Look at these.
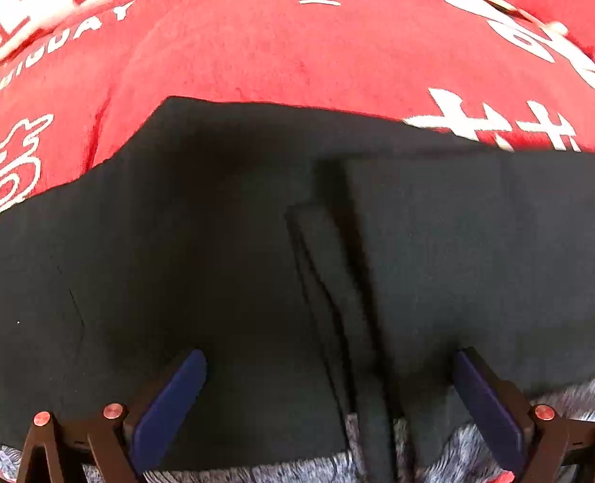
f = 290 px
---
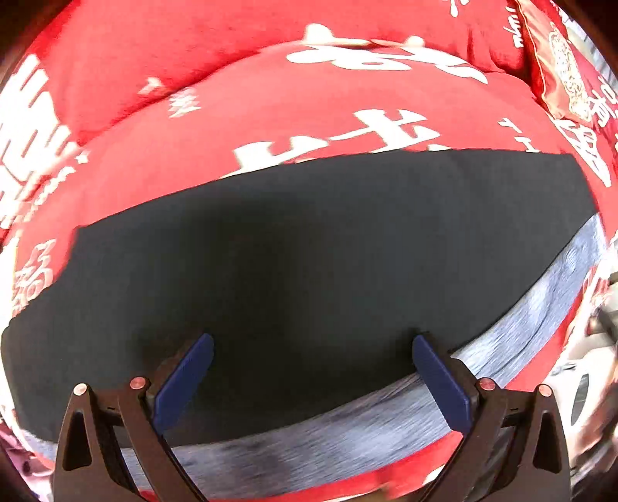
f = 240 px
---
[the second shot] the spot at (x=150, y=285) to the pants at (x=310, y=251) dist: 9.1cm.
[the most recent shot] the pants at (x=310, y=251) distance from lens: 11.5cm.
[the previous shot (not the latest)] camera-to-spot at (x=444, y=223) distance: 10.6cm.
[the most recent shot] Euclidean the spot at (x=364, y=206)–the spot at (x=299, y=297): 5.9cm.
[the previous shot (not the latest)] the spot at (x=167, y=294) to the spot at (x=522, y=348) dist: 15.7cm.
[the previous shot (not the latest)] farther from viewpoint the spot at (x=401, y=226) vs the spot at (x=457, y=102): The spot at (x=457, y=102).
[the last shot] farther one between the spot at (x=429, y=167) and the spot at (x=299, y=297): The spot at (x=429, y=167).
